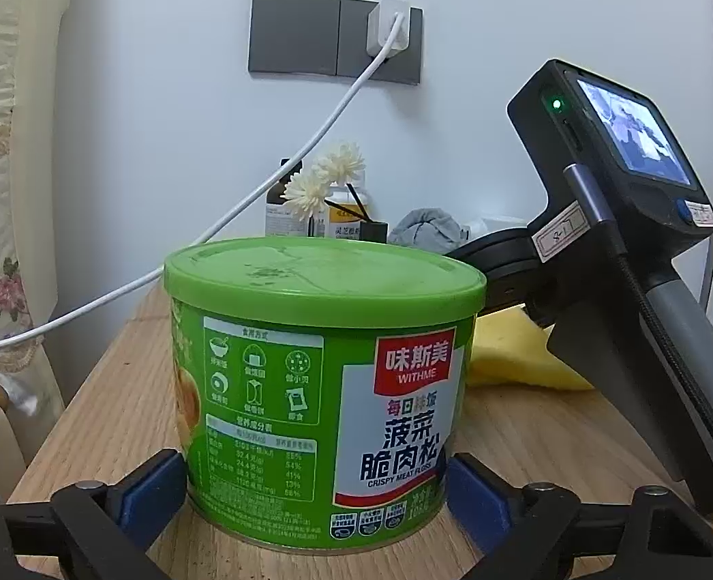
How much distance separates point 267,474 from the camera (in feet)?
0.39

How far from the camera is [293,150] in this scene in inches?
17.51

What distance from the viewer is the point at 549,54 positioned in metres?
0.47

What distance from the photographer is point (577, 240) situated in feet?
0.51

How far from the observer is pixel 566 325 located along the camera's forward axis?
0.635ft

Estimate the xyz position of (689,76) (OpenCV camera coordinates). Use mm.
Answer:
(422, -277, 499)

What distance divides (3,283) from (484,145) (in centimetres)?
44.2

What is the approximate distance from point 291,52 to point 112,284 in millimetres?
268

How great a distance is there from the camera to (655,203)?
14.6 cm

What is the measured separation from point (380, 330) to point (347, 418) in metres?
0.02

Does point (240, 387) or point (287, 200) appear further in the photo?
point (287, 200)

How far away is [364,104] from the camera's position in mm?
448

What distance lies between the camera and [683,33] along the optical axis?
1.590ft

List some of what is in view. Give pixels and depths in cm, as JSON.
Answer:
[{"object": "wooden bedside table", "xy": [557, 433], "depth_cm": 20.3}, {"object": "green meat-floss can", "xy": [323, 392], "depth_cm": 11.3}]

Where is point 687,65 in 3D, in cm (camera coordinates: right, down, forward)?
(42.0, -29.1, 49.6)

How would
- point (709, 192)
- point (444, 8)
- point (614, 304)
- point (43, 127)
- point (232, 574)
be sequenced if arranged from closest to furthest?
point (232, 574), point (614, 304), point (43, 127), point (444, 8), point (709, 192)

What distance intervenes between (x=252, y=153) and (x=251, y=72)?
0.247 ft

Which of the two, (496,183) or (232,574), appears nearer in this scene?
(232,574)
